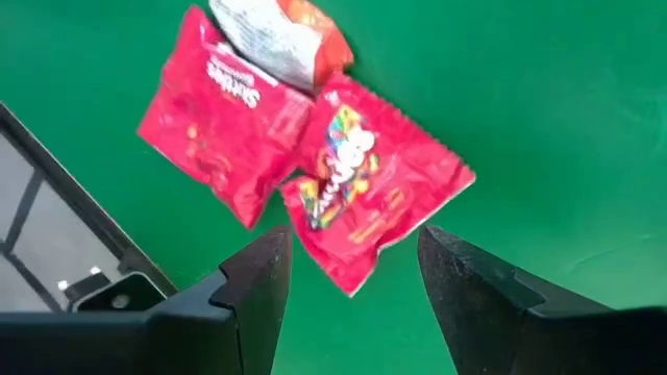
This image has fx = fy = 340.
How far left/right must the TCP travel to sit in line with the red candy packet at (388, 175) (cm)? About 1.3 centimetres to the right, I think.
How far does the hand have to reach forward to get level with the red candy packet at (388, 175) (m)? It's 0.039 metres.
